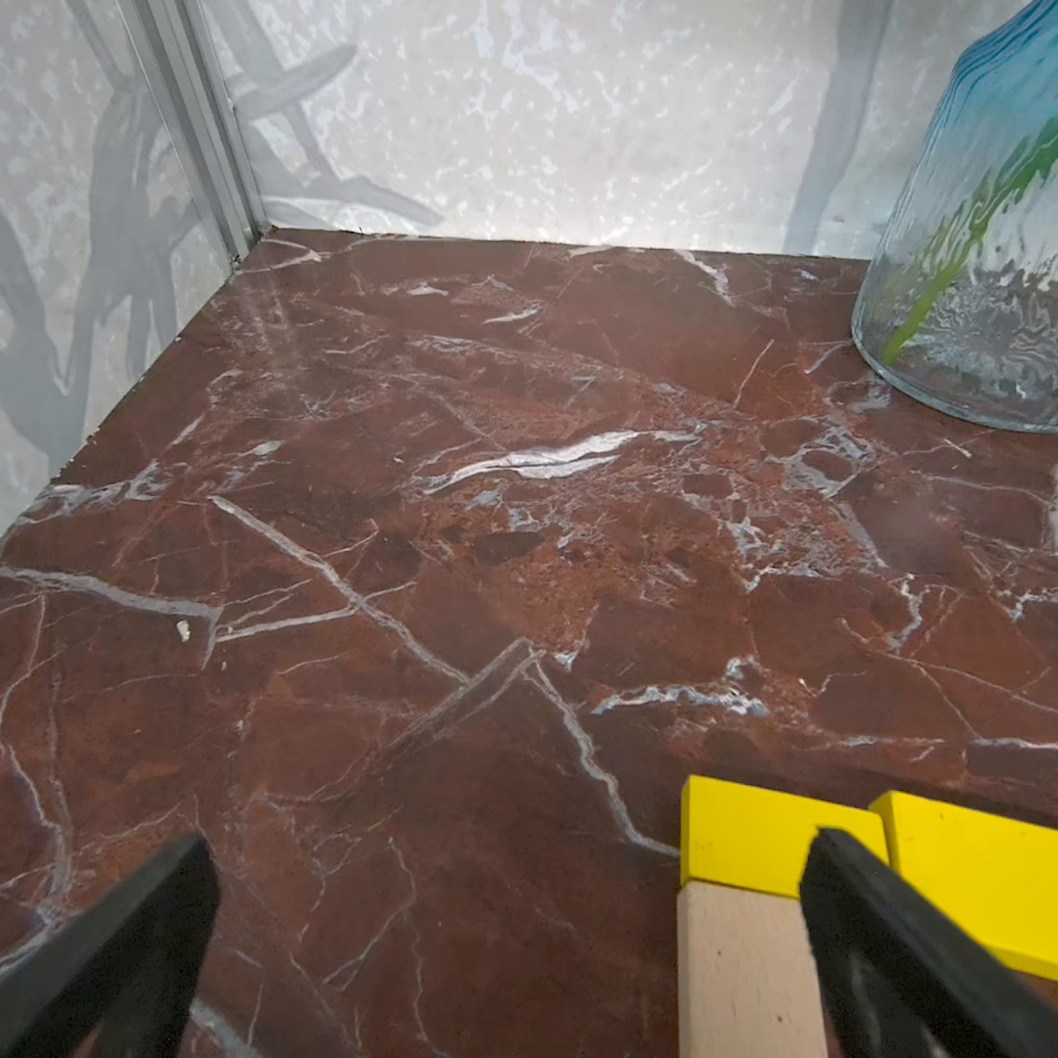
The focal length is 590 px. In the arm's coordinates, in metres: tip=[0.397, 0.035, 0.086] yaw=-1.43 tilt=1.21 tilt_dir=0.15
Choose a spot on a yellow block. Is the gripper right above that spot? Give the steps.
Yellow block: at (749, 831)
Going straight down, the gripper lands at: (516, 953)
Gap right in the picture ≈ 0.062 m
Gap up in the picture ≈ 0.023 m
Picture right, in the arm's axes = (cos(yaw), sin(yaw)) = (cos(-1.43), sin(-1.43)) = (0.140, -0.990)
Picture up, in the arm's axes = (-sin(yaw), cos(yaw)) = (0.990, 0.140)
Move = gap right · picture right + gap up · picture up = 0.062 · (0.140, -0.990) + 0.023 · (0.990, 0.140) = (0.031, -0.058) m
New position = tip + move = (0.397, 0.035) + (0.031, -0.058) = (0.428, -0.023) m
Length of the move = √(0.031² + (-0.058)²) = 0.066 m
Lined up (within 0.02 m)? 0.066 ≥ 0.02, so no
